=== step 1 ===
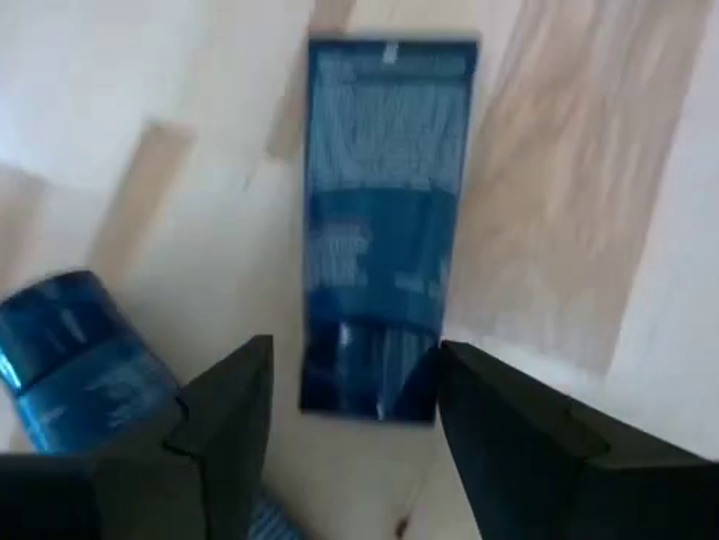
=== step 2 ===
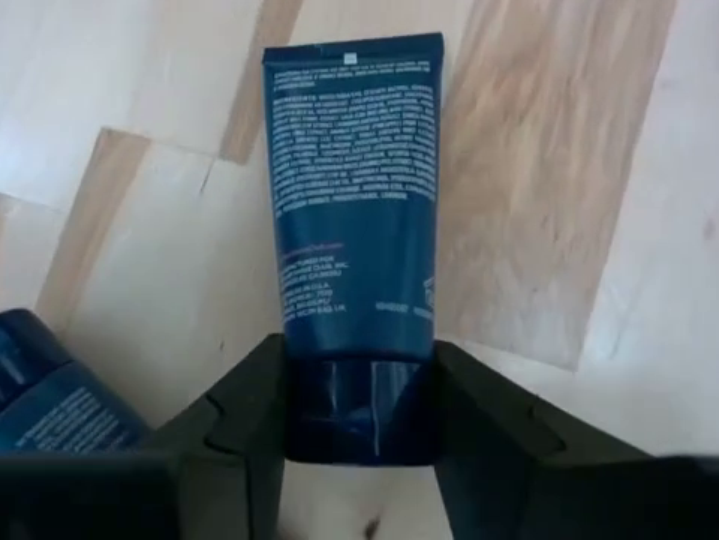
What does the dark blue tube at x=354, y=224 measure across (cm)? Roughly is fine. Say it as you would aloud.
three centimetres
